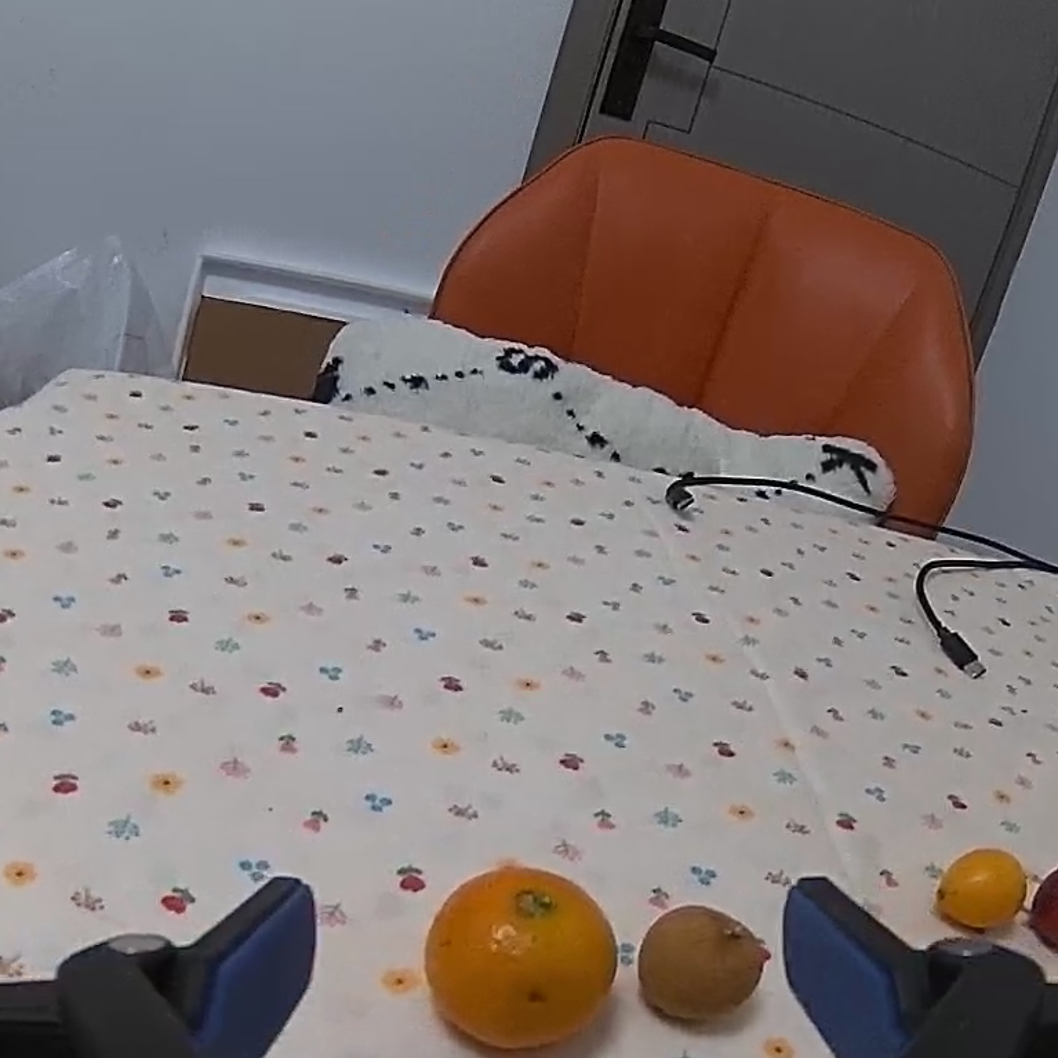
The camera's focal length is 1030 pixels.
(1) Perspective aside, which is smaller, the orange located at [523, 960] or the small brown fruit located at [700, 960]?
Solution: the small brown fruit
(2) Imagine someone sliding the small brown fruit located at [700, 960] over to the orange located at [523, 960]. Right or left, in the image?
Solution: left
